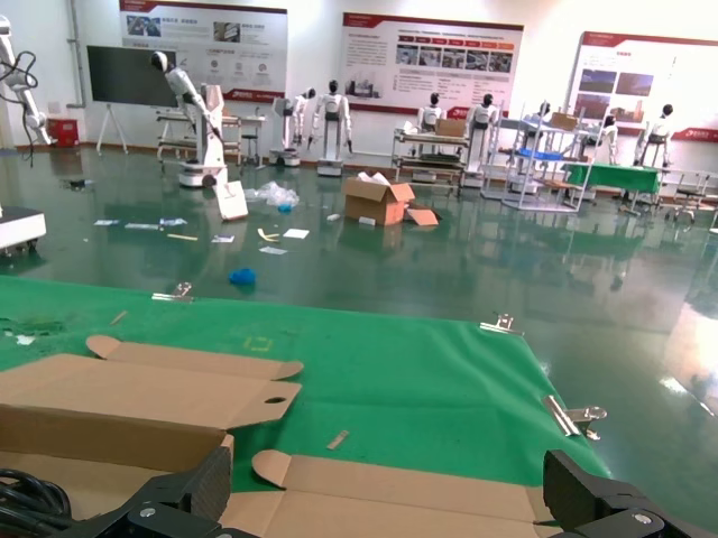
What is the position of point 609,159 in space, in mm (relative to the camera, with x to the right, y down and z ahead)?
(3505, -1589, 6153)

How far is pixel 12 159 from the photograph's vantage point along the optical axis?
19.021 ft

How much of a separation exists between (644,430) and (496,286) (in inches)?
60.07

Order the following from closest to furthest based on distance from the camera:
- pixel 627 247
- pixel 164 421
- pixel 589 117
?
pixel 164 421 → pixel 627 247 → pixel 589 117

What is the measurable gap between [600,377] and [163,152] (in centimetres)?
684.3

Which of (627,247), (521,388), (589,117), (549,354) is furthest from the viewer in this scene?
(589,117)

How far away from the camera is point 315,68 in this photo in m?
6.600

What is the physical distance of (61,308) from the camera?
0.716m

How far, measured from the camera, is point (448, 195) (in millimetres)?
6249

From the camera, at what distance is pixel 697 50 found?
18.970 ft

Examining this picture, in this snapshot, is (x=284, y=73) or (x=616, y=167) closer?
(x=616, y=167)

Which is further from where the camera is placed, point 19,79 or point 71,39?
point 71,39

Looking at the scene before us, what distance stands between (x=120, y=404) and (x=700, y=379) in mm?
2677

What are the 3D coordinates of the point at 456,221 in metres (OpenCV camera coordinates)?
(1.049, -0.564, 4.882)

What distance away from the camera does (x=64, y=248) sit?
116.93 inches

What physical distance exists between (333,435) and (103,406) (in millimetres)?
238

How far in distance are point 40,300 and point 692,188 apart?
7692 mm

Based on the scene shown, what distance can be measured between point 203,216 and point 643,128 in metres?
5.998

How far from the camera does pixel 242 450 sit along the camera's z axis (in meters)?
0.457

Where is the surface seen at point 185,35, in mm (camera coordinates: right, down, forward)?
(-2683, -3622, 6648)

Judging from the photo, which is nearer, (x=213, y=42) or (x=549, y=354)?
(x=549, y=354)

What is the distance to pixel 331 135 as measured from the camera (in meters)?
6.841

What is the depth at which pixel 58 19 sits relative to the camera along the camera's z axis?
20.579ft
